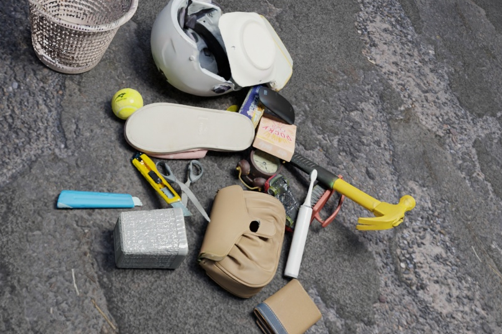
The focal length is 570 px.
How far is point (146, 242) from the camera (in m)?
0.97
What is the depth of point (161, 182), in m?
1.08
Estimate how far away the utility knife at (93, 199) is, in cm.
106.3
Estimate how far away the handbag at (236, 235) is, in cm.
106.9
